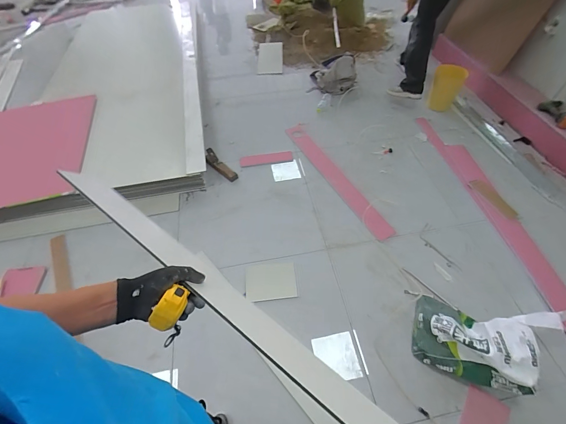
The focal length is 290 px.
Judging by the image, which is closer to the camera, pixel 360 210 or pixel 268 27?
pixel 360 210

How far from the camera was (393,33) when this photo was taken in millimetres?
1707

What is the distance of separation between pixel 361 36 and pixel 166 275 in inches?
75.56

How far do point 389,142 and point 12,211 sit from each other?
2.02 m

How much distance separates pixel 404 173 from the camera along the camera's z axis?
1.61 meters

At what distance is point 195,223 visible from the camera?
5.381 feet

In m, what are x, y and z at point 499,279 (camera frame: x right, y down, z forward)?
(0.957, 0.299, 1.260)

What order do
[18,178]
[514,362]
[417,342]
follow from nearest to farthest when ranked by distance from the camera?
1. [514,362]
2. [417,342]
3. [18,178]

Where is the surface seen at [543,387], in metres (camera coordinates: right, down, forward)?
(0.950, 0.639, 1.041)

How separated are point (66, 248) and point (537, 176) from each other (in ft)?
7.87

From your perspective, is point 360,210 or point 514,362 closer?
point 514,362

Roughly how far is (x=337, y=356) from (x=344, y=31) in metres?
1.88

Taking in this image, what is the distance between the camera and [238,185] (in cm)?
177.7

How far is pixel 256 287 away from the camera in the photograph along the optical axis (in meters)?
1.45

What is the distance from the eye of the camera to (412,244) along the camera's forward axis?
142.5 cm

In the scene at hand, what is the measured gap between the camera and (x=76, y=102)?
5.907 ft

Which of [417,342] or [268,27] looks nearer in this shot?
[417,342]

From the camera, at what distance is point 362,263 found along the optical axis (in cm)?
140.4

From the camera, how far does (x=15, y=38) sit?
203.1 centimetres

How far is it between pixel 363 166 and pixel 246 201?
72.8 centimetres

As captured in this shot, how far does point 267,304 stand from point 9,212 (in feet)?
4.41

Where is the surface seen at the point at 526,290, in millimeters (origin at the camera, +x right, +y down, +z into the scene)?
(1039, 334, 1217)

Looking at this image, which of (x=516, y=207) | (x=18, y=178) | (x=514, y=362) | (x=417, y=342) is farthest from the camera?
(x=18, y=178)
